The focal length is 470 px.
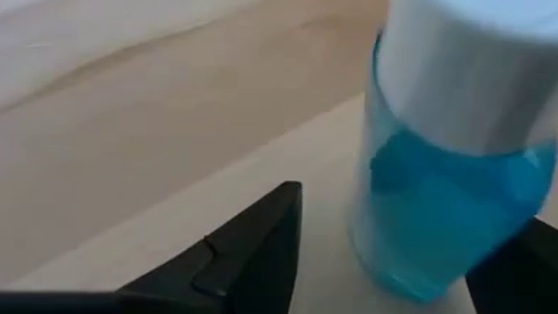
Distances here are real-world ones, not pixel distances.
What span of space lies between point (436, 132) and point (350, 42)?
91mm

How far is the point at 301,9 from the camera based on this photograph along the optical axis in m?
0.152

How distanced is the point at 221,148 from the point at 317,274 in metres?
0.042

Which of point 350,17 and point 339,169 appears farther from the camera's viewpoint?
point 350,17

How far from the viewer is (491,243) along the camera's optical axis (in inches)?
3.04

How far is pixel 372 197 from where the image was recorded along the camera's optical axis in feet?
0.276

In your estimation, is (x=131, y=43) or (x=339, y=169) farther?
(x=131, y=43)

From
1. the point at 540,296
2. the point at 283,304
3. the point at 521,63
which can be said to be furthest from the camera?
the point at 283,304

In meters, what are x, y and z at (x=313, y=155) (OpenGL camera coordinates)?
(0.010, 0.001, -0.128)

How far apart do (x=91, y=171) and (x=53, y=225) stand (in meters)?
0.016

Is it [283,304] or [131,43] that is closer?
[283,304]

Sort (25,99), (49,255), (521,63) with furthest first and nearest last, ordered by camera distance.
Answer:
(25,99), (49,255), (521,63)

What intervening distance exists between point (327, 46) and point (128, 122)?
6.3 cm

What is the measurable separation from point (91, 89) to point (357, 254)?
0.088 meters

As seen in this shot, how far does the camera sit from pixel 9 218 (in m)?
0.122

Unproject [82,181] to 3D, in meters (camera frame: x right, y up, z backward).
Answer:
(-0.050, -0.006, -0.126)

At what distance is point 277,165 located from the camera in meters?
0.127

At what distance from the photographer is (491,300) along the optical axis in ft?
0.277

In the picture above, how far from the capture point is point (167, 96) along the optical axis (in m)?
0.137

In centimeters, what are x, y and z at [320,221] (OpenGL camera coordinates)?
(1.1, -1.6, -11.9)

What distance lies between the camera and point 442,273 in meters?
0.091

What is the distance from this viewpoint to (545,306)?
66mm
